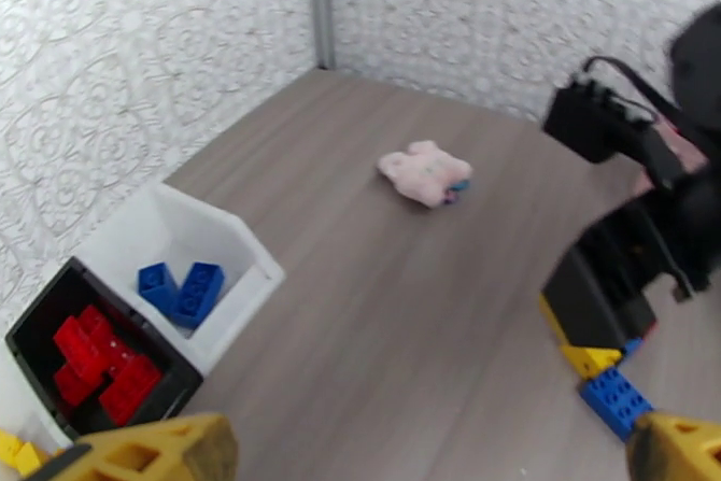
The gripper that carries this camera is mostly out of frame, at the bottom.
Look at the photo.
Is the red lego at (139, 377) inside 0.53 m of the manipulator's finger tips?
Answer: yes
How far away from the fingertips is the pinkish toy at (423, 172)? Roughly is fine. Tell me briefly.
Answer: approx 0.40 m
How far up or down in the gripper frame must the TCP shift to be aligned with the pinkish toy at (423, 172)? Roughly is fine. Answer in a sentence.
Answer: Move 0.08 m down.
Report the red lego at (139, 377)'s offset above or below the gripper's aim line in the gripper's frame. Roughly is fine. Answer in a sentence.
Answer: Move 0.17 m down.
